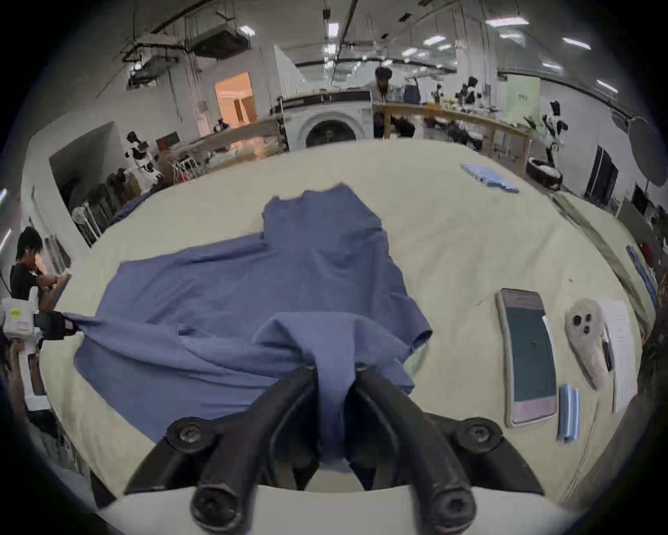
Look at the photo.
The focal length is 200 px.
The distance from the camera to the surface at (200, 182) is sixty-nine centimetres.
The distance from the surface at (252, 196) to the surface at (333, 294) is thirty-seven centimetres.
The depth of the surface at (333, 294) is twenty-two centimetres.
A straight line from the surface at (429, 218) to the surface at (200, 182) would be eighty-nine centimetres long.
The distance between the lens and the surface at (252, 196) is forty-five centimetres.
The distance from the camera to the surface at (267, 231) comes out to thirty centimetres.
